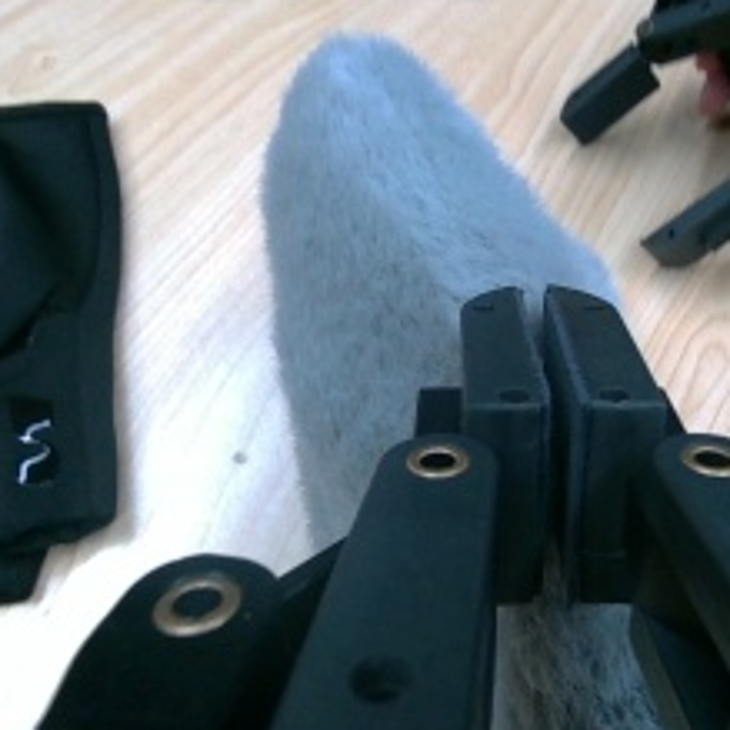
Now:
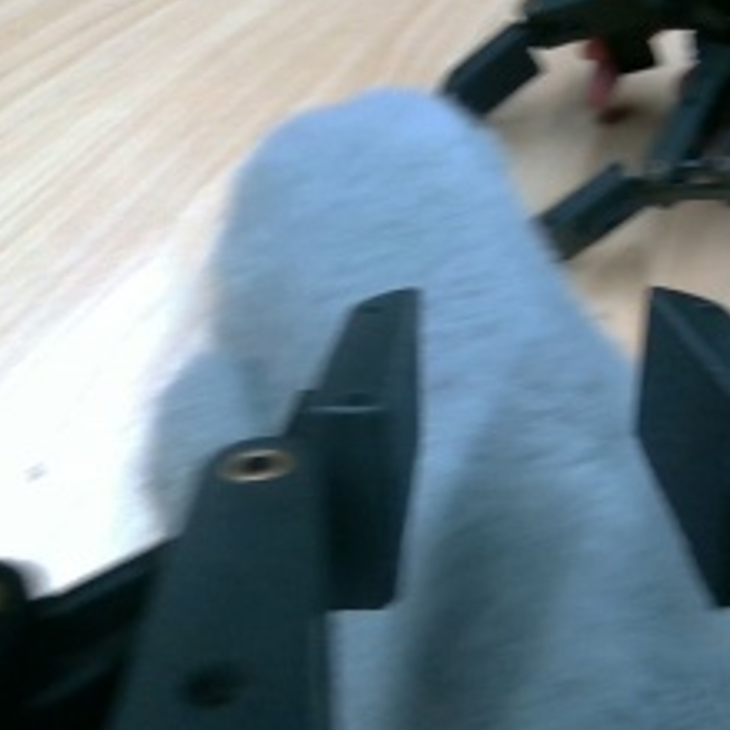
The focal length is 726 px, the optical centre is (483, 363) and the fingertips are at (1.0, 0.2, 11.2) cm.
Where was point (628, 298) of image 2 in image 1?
out of view
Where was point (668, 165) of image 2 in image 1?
out of view
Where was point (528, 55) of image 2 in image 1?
[643, 72]
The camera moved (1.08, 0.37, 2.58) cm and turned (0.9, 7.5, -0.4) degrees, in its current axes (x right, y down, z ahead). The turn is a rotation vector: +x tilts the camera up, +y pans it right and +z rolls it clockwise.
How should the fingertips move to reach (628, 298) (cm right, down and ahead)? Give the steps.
Same point in image 1: out of view, so can't triangulate
Depth ≈ 25.3 cm
Right of the camera = (x - centre x) * depth / focal length = (628 - 483) * 25.3 / 726 = 5.1 cm
Down from the camera = (y - centre y) * depth / focal length = (298 - 363) * 25.3 / 726 = -2.3 cm
Offset = (right, down, depth) - fingertips = (5.1, -2.3, 25.3) - (1.0, 0.2, 11.2) = (4.1, -2.5, 14.1) cm
If I closed now, would that point be between the fingertips? no
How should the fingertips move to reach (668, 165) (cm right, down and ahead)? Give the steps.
Same point in image 1: out of view, so can't triangulate
Depth ≈ 22.2 cm
Right of the camera = (x - centre x) * depth / focal length = (668 - 483) * 22.2 / 726 = 5.7 cm
Down from the camera = (y - centre y) * depth / focal length = (165 - 363) * 22.2 / 726 = -6.1 cm
Offset = (right, down, depth) - fingertips = (5.7, -6.1, 22.2) - (1.0, 0.2, 11.2) = (4.7, -6.3, 11.0) cm
If I closed now, would that point be between the fingertips? no
